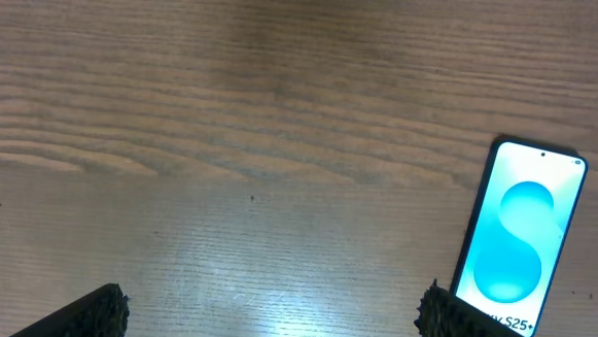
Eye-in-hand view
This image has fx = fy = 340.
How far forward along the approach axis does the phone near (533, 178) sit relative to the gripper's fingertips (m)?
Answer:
0.170 meters
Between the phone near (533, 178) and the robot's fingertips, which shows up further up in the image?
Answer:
the phone near (533, 178)
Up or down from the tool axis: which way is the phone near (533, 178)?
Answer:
down
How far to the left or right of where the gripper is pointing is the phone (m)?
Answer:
right by 0.206 meters
